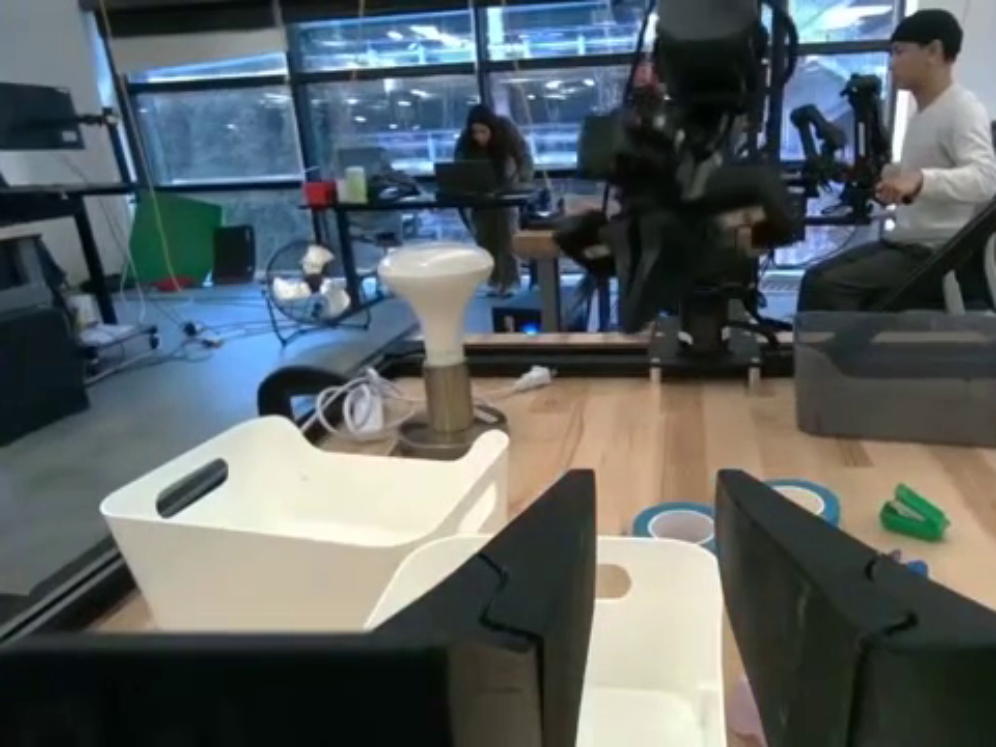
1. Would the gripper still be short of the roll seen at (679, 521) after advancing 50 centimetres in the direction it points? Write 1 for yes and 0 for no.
0
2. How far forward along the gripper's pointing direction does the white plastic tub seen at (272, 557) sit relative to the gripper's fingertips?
Projected onto the approach axis, the distance from the fingertips to the white plastic tub seen at (272, 557) comes to 17.4 centimetres.
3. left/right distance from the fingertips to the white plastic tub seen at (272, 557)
Taken left-right from the claw, the white plastic tub seen at (272, 557) is located 16.6 centimetres left.
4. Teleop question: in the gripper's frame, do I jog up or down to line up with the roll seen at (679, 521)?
In the gripper's own frame, pointing straight at the roll seen at (679, 521) requires the gripper to move down.
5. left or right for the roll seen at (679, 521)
The roll seen at (679, 521) is positioned to the gripper's right.
